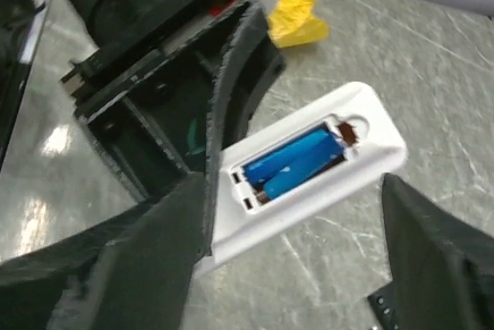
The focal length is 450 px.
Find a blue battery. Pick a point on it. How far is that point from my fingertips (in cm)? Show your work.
Where the fingertips would meet: at (290, 187), depth ≈ 14.9 cm
Blue battery: at (264, 168), depth ≈ 20.6 cm
Ahead = object depth − fingertip depth = 20.6 − 14.9 = 5.7 cm
Right of the fingertips ≈ -1.4 cm
Down from the fingertips ≈ -0.1 cm
Straight-line distance = √(ahead² + right² + down²) = √(5.7² + (-1.4)² + (-0.1)²) = 5.9 cm
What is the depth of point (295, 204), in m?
0.204
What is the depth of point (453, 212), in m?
0.564
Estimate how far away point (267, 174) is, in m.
0.206
